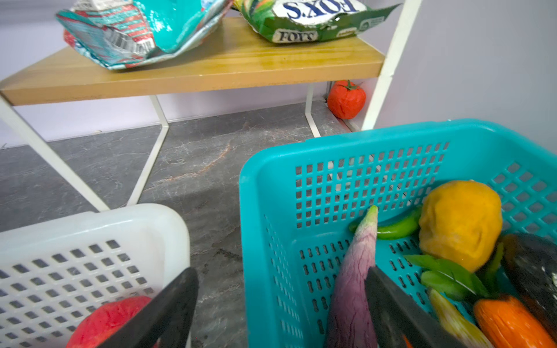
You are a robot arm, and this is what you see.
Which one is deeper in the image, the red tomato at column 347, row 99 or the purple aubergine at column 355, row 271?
Of the purple aubergine at column 355, row 271 and the red tomato at column 347, row 99, the more remote from the camera is the red tomato.

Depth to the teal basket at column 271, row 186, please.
From the viewpoint of this photo, the teal basket at column 271, row 186 is 174 mm away.

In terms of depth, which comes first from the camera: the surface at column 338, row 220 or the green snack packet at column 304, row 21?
In this photo, of the surface at column 338, row 220 and the green snack packet at column 304, row 21, the one closer to the camera is the green snack packet at column 304, row 21.

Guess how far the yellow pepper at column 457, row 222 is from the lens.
The distance from the camera to the yellow pepper at column 457, row 222 is 168 mm.

